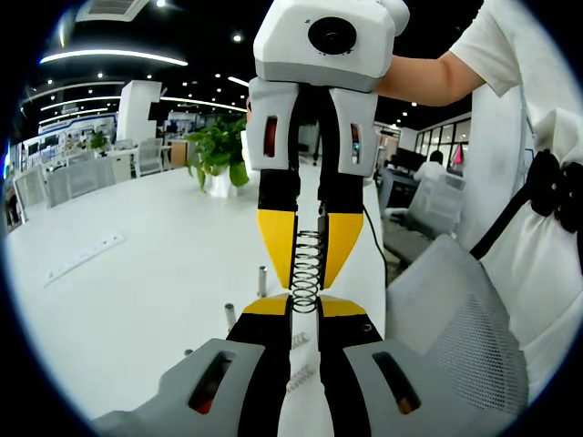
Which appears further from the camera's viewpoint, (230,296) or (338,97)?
(230,296)

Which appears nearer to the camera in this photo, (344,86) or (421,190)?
(344,86)

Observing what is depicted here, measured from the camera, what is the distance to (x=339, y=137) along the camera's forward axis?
0.344ft

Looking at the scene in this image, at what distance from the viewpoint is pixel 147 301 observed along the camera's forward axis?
0.210 metres

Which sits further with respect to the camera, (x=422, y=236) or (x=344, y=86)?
(x=422, y=236)

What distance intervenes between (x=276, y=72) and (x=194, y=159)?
0.705 m

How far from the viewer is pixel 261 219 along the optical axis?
4.04 inches

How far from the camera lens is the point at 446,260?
23.5 cm

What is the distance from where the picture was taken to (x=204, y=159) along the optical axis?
597 mm

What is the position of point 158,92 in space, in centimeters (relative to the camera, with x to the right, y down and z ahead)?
(-413.2, -354.1, 363.8)

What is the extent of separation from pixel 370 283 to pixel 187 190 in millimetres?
727

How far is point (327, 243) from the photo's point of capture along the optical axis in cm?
10.6

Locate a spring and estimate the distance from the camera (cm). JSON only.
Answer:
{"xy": [307, 268], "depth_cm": 11.3}

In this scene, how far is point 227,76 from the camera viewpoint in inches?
159.70

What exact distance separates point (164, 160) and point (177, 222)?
3.192m

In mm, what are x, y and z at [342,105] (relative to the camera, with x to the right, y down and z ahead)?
(26, -66, 102)

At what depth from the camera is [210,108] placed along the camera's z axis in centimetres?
521.7

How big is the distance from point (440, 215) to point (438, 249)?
1382mm
